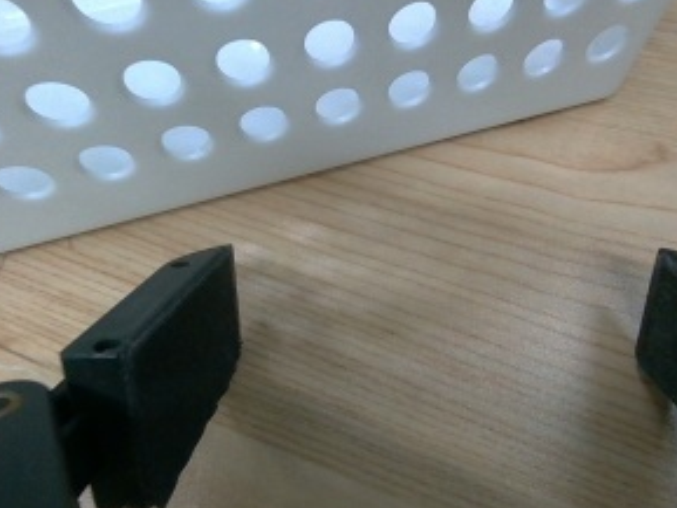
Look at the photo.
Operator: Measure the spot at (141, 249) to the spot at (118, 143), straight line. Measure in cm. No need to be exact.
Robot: 3 cm or so.
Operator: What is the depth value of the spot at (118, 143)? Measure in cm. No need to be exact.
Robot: 12 cm.
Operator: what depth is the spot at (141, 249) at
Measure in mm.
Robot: It's 141 mm away.
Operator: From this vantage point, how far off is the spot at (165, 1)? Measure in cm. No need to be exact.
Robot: It's roughly 10 cm from the lens.
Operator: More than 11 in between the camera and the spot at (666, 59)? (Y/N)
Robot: N
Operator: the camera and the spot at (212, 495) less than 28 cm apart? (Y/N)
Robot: Y
